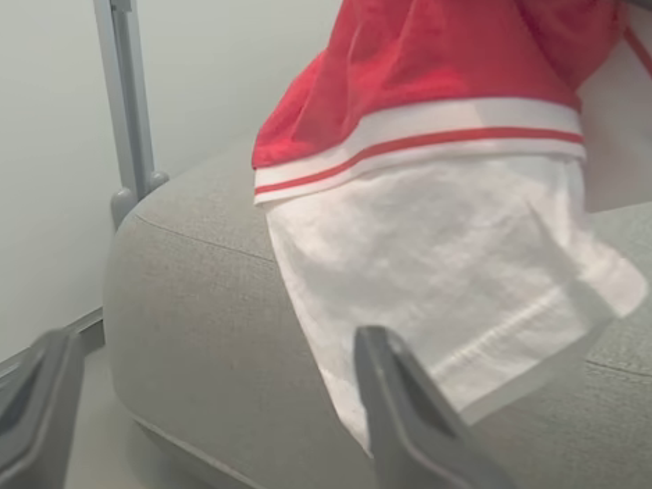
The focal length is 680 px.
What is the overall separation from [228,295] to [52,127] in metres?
0.405

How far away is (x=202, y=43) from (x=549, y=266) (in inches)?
33.70

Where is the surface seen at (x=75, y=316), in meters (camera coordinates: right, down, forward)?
(-0.338, 0.098, 0.885)

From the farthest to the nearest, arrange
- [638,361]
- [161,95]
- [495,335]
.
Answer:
[161,95] > [638,361] > [495,335]

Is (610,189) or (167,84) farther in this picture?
(167,84)

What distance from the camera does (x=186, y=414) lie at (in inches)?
23.10

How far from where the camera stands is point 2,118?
0.713m

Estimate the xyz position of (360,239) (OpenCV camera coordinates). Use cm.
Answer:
(1.0, -0.1, 21.9)

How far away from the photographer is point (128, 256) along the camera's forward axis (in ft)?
1.938

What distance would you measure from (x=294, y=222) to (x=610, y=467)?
0.254m

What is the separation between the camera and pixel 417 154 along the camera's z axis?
0.670 feet

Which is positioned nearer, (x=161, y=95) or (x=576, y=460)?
(x=576, y=460)

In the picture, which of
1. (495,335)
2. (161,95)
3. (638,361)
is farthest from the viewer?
(161,95)

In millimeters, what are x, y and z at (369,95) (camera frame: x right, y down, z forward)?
(12, -45, 211)

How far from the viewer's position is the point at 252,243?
51.6cm

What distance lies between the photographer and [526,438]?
402mm

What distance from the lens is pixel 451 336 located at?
0.677 feet

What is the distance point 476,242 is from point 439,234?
11 mm

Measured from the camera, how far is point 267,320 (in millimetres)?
494

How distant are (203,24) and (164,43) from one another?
0.079m

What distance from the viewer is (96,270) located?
2.944 feet

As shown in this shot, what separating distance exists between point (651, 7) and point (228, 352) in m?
0.398

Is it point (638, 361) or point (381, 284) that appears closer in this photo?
point (381, 284)
